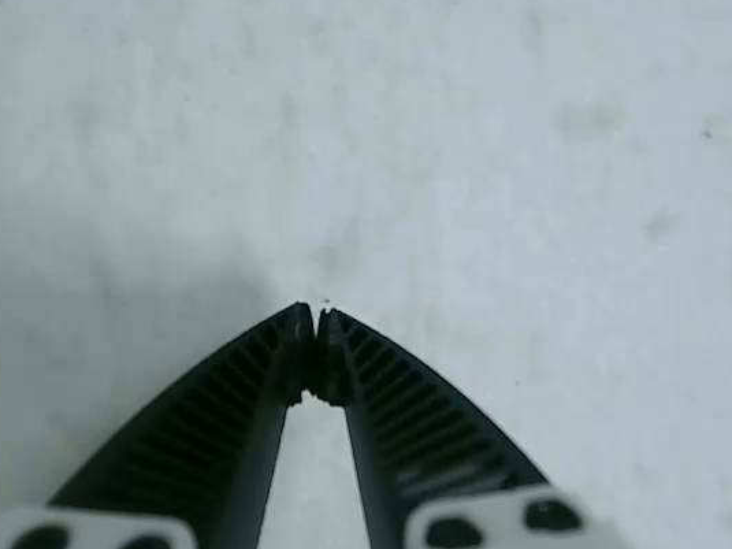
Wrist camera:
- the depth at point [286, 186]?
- The distance from the camera to point [286, 186] comes out to 16.4cm.
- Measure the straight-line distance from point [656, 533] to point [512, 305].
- The segment joining point [656, 533] and point [512, 305] has a length of 9.1cm.
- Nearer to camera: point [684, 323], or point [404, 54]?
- For point [684, 323] versus point [404, 54], closer to the camera is point [404, 54].
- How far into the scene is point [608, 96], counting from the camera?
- The distance from the camera to point [608, 96] comes out to 19.3cm.
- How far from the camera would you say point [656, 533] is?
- The estimated depth of point [656, 533] from the camera is 20.3cm.
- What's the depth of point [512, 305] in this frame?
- The distance from the camera to point [512, 305] comes out to 18.5cm.
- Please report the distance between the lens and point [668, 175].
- Point [668, 175] is at a depth of 20.1cm.
